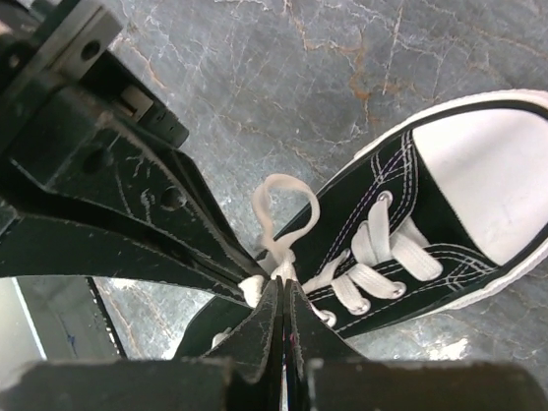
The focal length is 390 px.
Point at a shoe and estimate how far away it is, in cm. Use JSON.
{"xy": [465, 194], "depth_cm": 15.3}
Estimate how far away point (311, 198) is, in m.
0.21
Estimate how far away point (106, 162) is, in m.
0.09
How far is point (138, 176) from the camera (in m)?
0.10
